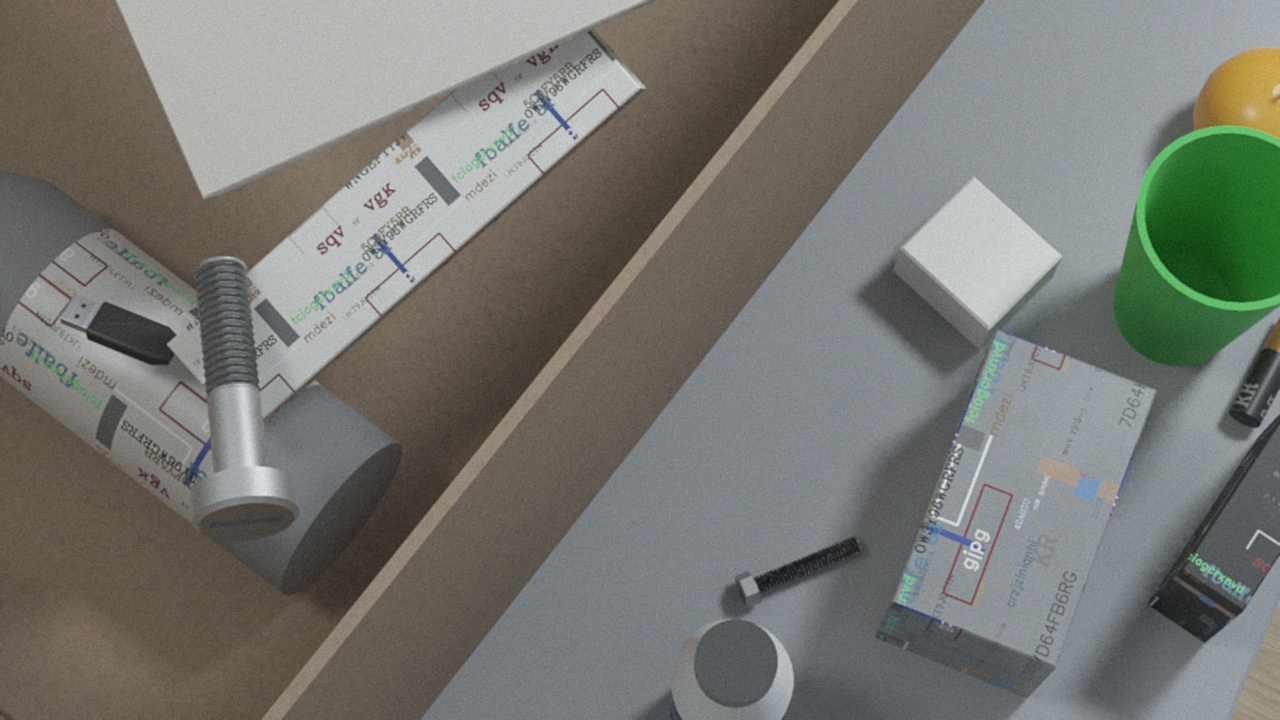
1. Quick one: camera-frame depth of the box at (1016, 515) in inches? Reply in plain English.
The distance between the lens and the box at (1016, 515) is 38.1 inches.
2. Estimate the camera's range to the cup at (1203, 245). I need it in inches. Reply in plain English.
The estimated depth of the cup at (1203, 245) from the camera is 41.8 inches.
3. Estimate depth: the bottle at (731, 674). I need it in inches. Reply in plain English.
The bottle at (731, 674) lies at roughly 35.1 inches from the camera.
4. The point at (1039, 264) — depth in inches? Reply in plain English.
The camera sees the point at (1039, 264) at a depth of 41.1 inches.
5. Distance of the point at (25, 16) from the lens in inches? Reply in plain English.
From the viewpoint of this photo, the point at (25, 16) is 43.6 inches away.
